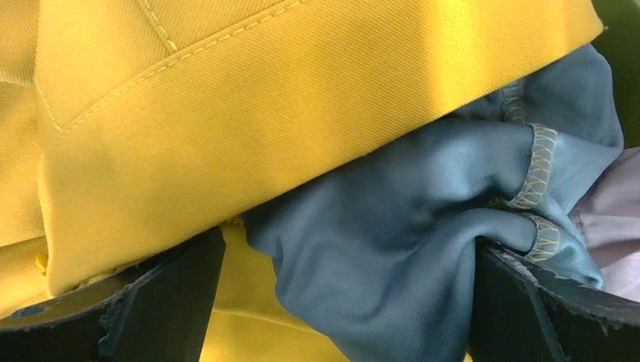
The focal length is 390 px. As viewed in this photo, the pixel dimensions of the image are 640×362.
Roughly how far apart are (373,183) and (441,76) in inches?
1.42

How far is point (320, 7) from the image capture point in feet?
0.285

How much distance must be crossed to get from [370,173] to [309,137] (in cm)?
3.0

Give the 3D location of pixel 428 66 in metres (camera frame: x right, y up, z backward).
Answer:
(0.026, 0.027, -0.092)

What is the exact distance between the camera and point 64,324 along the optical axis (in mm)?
65

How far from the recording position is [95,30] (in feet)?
0.308

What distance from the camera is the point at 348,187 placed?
4.53 inches

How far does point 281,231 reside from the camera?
118 millimetres

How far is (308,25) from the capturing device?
8.7 cm

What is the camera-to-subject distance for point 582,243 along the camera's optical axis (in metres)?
0.116

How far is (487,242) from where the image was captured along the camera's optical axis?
4.52 inches

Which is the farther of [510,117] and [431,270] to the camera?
[510,117]

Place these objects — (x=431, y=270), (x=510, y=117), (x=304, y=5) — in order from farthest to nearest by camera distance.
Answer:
(x=510, y=117), (x=431, y=270), (x=304, y=5)

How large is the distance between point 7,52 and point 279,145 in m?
0.080

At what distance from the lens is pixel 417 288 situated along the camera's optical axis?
0.359ft

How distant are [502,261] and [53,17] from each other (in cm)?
12.8

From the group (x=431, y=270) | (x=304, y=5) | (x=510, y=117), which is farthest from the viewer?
(x=510, y=117)

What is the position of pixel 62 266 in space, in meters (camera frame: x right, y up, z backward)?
(-0.070, -0.023, -0.109)

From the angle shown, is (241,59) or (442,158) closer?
(241,59)

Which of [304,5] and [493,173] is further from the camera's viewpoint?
[493,173]

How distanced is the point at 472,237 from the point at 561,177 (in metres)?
0.034

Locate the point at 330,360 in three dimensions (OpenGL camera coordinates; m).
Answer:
(0.005, -0.083, -0.180)

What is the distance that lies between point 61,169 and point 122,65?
0.112 ft
